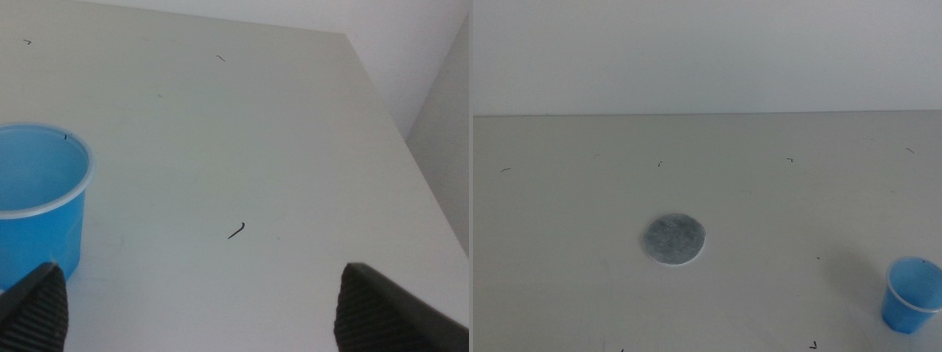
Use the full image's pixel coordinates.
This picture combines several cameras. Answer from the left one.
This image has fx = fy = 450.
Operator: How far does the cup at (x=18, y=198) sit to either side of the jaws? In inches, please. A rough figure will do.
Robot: 4 to the left
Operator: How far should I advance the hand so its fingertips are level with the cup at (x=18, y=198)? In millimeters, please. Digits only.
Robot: 130
